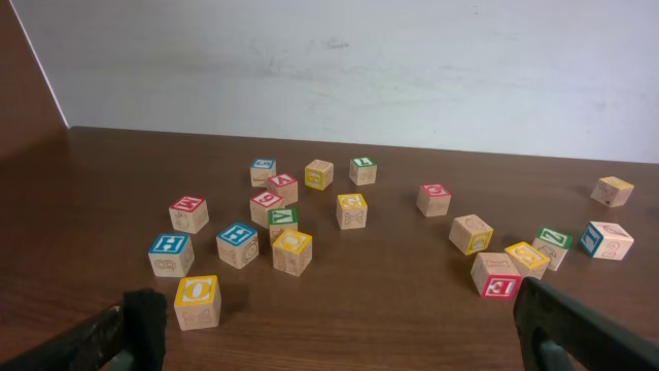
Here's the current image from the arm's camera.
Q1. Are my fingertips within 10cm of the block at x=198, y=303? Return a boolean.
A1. false

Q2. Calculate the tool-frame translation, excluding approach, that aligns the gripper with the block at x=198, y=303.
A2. 10.3cm left, 12.6cm down

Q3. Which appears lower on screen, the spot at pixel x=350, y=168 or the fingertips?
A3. the fingertips

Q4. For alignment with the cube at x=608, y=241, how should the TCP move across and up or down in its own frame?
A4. 30.1cm right, 13.9cm down

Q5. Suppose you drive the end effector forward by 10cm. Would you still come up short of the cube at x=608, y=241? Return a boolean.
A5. true

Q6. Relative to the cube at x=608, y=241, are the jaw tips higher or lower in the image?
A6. lower

